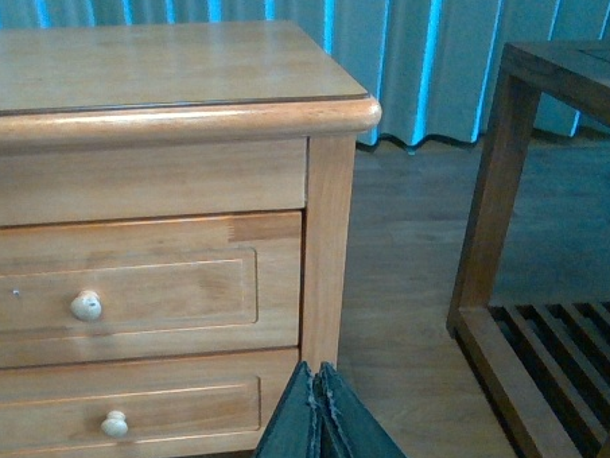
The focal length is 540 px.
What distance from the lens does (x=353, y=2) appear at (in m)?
1.483

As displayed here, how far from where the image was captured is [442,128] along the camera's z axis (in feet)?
5.568

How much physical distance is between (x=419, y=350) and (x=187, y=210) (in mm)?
585

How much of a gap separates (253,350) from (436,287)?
0.623 meters

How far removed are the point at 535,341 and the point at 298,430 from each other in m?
0.837

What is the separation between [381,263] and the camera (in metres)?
1.123

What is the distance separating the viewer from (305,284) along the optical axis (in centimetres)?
47.5

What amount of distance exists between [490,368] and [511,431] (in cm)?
8.8

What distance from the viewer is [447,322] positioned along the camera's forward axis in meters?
0.936

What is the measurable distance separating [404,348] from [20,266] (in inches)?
25.26

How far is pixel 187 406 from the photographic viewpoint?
52.6cm

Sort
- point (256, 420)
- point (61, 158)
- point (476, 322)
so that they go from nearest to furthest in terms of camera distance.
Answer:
point (61, 158) → point (256, 420) → point (476, 322)

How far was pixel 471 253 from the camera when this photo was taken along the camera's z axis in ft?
2.767

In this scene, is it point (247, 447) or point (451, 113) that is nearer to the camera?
point (247, 447)

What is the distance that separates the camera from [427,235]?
123.4 centimetres

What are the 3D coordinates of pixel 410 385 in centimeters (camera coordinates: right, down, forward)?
(15.9, 23.9, 82.1)

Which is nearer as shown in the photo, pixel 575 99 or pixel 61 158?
pixel 61 158

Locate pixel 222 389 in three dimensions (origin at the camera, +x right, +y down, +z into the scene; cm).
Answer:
(-8.2, 16.1, 52.4)

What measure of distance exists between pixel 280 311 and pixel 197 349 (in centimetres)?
8.7

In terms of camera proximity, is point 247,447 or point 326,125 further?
point 247,447

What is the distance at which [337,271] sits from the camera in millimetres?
474

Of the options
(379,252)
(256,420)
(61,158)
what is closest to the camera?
(61,158)

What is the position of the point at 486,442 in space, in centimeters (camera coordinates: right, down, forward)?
(24.5, 28.9, 73.2)
